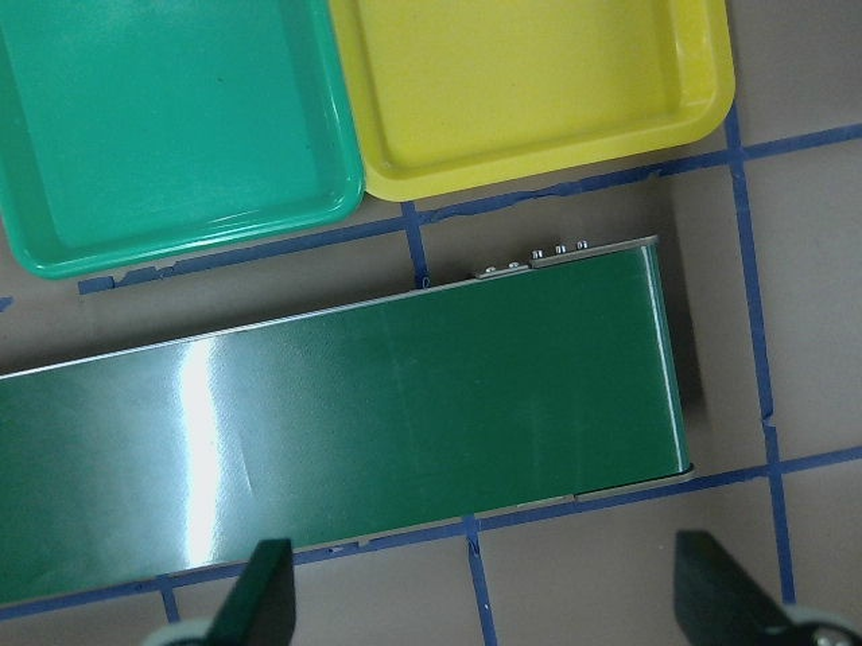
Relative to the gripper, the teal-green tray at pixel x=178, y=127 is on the left.
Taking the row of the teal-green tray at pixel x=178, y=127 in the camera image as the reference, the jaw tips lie below it.
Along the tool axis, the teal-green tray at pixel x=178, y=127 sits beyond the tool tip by 299 mm.
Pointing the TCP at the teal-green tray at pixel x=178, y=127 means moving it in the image up.
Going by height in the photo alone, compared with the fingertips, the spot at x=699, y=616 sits lower.
